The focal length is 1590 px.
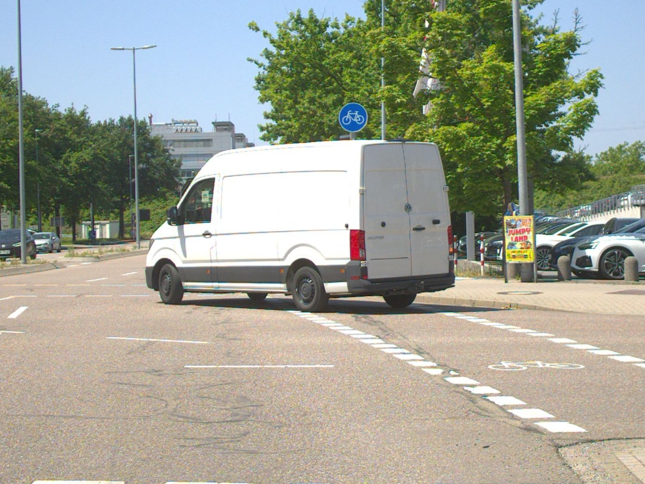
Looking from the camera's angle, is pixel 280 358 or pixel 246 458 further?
pixel 280 358

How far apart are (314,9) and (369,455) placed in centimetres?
5648

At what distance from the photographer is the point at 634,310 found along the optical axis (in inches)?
930

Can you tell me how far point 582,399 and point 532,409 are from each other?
73 centimetres

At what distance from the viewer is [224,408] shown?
11840 millimetres

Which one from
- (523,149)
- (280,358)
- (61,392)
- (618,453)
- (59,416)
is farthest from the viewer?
(523,149)

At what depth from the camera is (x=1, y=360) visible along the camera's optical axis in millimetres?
15852

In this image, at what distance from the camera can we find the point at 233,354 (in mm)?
16229

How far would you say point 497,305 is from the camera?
25.3 metres

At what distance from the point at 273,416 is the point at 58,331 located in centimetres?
889

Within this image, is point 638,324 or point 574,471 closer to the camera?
point 574,471

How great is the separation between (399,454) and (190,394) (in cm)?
354

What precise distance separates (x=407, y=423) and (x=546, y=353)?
5262 millimetres

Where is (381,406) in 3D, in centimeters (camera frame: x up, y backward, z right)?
(-123, -1194, 45)

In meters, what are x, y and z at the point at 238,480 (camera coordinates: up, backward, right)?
(-1.30, -8.79, -0.46)

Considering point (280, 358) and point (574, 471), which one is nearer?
point (574, 471)

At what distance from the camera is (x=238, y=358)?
52.2ft

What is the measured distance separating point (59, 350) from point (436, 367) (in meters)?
4.32

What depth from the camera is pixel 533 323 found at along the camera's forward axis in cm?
2052

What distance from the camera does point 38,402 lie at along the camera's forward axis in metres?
12.4

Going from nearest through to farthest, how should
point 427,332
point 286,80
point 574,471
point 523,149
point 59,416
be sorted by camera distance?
point 574,471, point 59,416, point 427,332, point 523,149, point 286,80

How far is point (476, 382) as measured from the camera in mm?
13555

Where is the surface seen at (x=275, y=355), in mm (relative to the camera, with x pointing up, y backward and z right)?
(-1146, -16256, -479)
